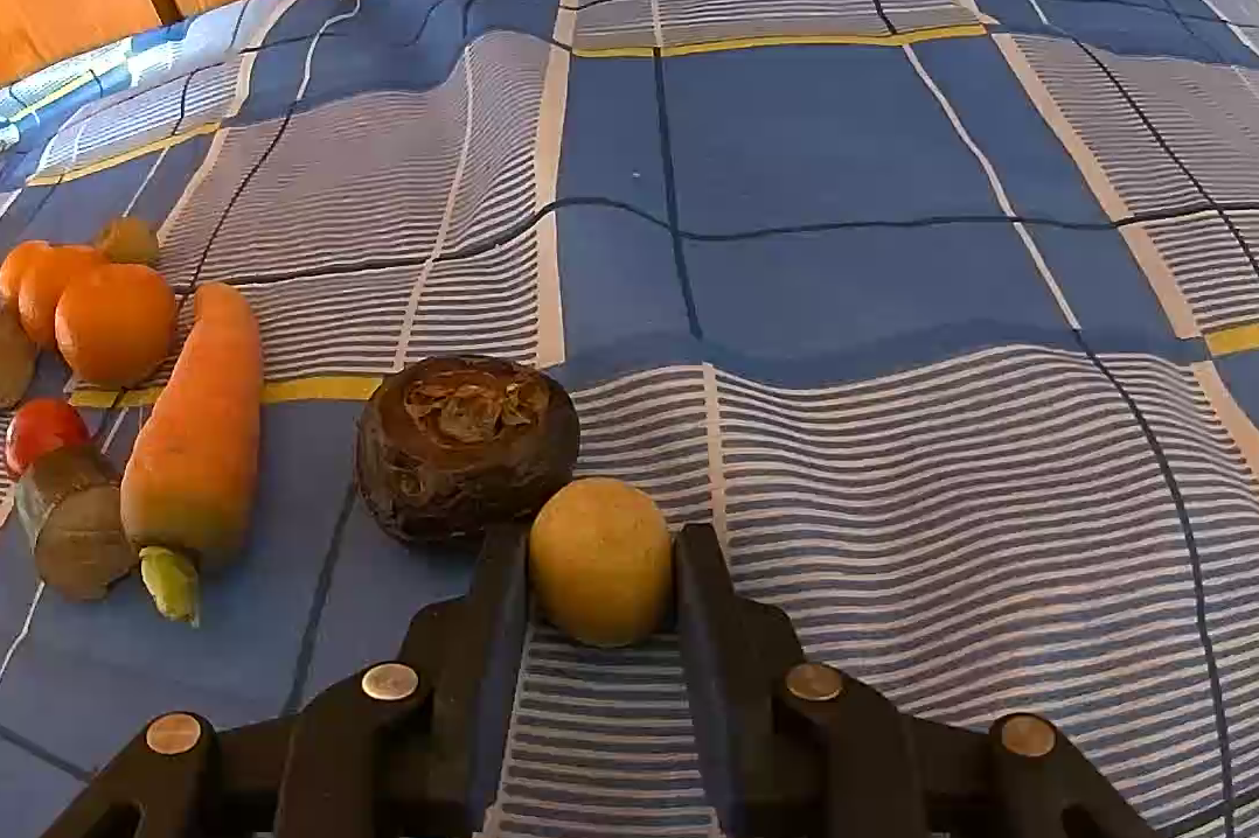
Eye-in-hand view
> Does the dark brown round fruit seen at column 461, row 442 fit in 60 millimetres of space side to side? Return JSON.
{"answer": true}
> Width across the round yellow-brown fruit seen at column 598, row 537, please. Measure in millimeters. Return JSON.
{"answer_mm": 23}
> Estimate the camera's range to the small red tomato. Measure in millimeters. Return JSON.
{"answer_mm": 156}
